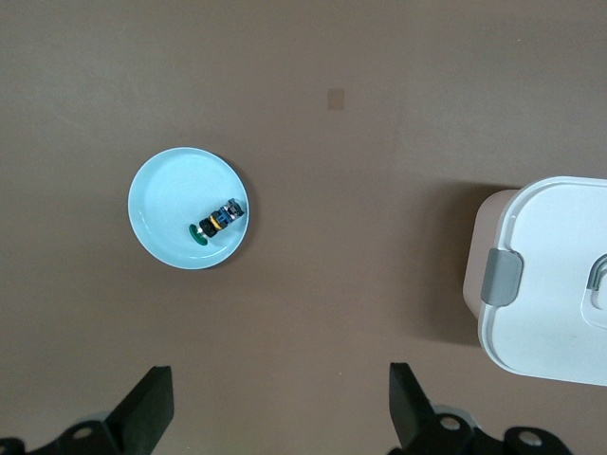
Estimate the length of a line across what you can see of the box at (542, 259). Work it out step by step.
Real span ≈ 23.0 cm
Edges: (542, 180), (542, 377)
Apparent span = 377 - 180 = 197 px
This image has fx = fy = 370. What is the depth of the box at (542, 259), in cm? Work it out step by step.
Depth = focal length * real span / apparent span = 370 * 23.0 / 197 = 43.2 cm
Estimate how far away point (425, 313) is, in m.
0.58
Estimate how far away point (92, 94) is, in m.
0.55
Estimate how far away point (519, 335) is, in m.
0.42
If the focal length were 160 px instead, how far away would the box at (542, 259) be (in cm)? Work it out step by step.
Depth = focal length * real span / apparent span = 160 * 23.0 / 197 = 18.7 cm
